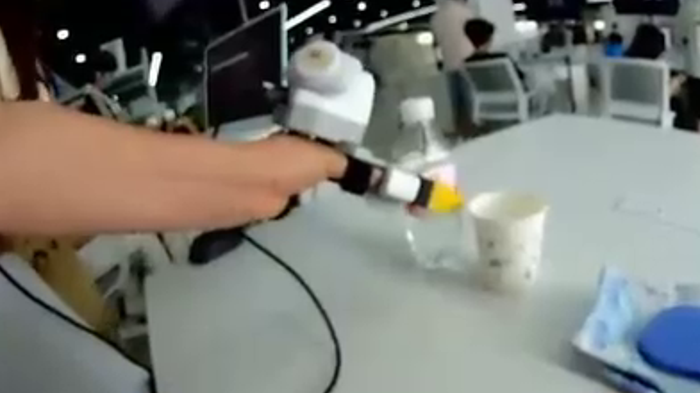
Between the paper cup at pixel (504, 277) and the bottle at pixel (420, 149), the distance is 0.149 metres.
Seen from the camera, the bottle at pixel (420, 149) lies at a depth of 0.367 metres.
Based on the photo, the length of the paper cup at pixel (504, 277) is estimated at 0.095 metres.
From where the picture was taken, the paper cup at pixel (504, 277) is about 0.332 metres away.
